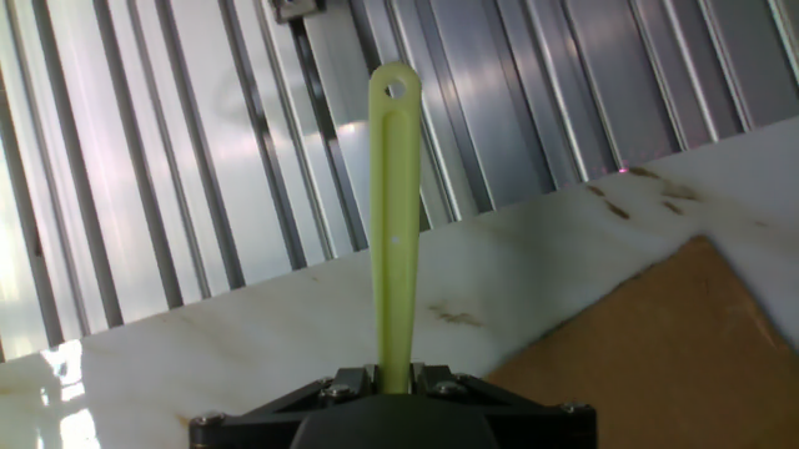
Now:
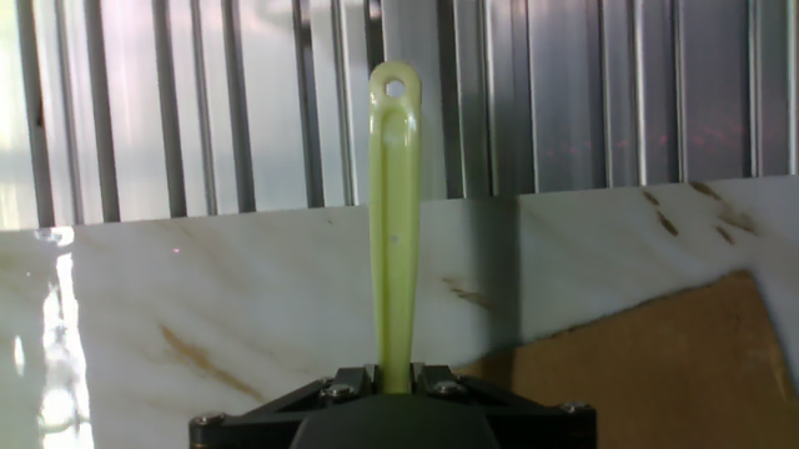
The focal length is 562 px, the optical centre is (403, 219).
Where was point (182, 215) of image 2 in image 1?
[178, 304]
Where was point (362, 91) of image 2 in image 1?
[320, 156]
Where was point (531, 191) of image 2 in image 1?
[489, 209]
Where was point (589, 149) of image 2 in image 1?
[530, 160]
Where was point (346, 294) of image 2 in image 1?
[343, 343]
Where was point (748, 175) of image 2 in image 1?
[675, 151]
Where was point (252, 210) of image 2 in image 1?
[242, 284]
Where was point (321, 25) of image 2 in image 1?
[273, 109]
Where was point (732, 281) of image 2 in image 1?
[690, 247]
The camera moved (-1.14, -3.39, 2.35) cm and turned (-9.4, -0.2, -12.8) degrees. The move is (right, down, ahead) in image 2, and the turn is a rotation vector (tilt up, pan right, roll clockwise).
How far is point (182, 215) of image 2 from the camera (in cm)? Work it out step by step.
Same point in image 1: (178, 304)
Lens distortion: small
Without the rotation = (178, 304) rotated by (9.4, 0.2, 12.8) degrees = (178, 161)
Parallax in y = 161 − 215 = -54 px
Pixels from centre = 161 − 219 = -58 px
Depth = (focal length × move down − pixels from centre × move ahead) ÷ parallax = (562 × (-3.39) − (-58) × 2.35) ÷ (-54) = (-1905.18 − (-136.3)) ÷ (-54) = -1768.88 ÷ (-54) = 32.8 cm
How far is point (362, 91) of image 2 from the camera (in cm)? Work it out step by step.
Same point in image 1: (320, 156)
Lens distortion: small
Without the rotation = (320, 156) rotated by (9.4, 0.2, 12.8) degrees = (346, 43)
Parallax in y = 43 − 91 = -48 px
Pixels from centre = 43 − 219 = -176 px
Depth = (focal length × move down − pixels from centre × move ahead) ÷ parallax = (562 × (-3.39) − (-176) × 2.35) ÷ (-48) = (-1905.18 − (-413.6)) ÷ (-48) = -1491.58 ÷ (-48) = 31.1 cm
